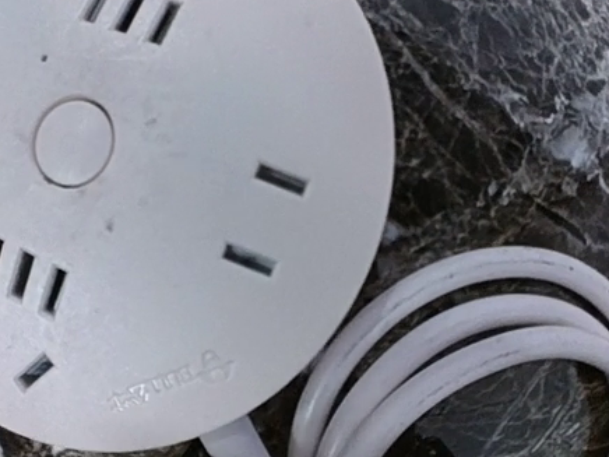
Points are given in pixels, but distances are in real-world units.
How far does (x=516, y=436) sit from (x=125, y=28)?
0.121 meters

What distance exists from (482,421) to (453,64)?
0.083 metres

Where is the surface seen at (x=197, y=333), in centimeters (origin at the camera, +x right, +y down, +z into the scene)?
(-1.6, 1.6, 6.9)

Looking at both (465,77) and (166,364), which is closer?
(166,364)

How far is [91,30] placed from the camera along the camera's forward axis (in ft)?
0.220

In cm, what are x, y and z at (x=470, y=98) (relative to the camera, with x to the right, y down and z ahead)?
(3.7, -2.9, 10.1)

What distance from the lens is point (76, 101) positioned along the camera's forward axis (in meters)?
0.068

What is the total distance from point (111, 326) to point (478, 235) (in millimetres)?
77

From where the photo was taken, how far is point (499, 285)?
0.102 meters

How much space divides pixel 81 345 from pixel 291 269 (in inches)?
1.38

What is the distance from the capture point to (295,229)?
70 mm

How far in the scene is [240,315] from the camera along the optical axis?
0.227 feet

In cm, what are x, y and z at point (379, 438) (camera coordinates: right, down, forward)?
(1.4, 3.9, 8.3)

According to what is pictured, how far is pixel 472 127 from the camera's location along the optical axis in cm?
10.1

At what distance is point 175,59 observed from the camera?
0.224 ft

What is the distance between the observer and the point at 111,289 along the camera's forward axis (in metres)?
0.068

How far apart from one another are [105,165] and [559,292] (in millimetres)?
99

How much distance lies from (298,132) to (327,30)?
0.67 inches

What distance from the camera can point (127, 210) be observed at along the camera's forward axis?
2.68 inches

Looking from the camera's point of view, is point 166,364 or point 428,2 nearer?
point 166,364

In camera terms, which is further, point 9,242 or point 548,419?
point 548,419
